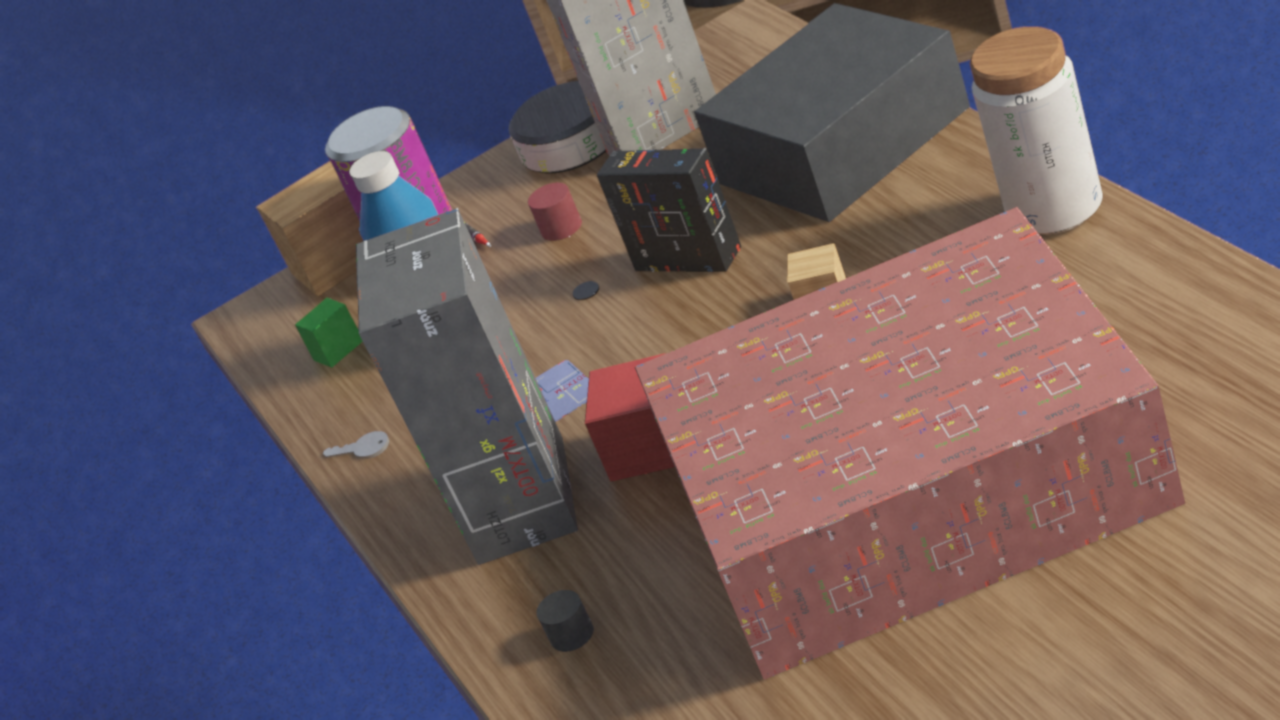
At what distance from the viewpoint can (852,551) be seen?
108.4 centimetres

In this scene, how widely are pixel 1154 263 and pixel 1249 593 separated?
0.294 m

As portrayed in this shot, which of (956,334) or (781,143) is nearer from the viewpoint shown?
(956,334)

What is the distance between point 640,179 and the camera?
140.8 cm

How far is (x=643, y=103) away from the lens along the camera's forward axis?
1.567 m

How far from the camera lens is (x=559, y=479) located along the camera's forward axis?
4.151 feet

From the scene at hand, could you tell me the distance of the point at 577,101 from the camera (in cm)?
162.2

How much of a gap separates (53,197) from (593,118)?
2.576 m

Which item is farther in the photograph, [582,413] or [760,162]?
[760,162]

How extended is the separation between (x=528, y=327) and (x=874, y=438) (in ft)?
1.353

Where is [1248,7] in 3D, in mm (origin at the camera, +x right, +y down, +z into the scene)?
(916, -530, 3102)

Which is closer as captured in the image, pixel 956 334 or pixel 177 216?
pixel 956 334

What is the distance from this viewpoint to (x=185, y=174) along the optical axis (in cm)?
382.5

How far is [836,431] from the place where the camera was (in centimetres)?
112.4

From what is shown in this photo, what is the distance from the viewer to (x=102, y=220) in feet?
12.430

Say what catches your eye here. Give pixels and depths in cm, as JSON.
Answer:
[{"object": "cylinder", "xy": [554, 211], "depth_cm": 152.3}, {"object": "key", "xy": [362, 446], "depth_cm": 140.8}]

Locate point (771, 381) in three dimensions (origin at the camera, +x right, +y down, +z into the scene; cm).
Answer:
(7.5, 1.2, 117.7)

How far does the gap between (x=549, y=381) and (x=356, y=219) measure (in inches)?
10.55
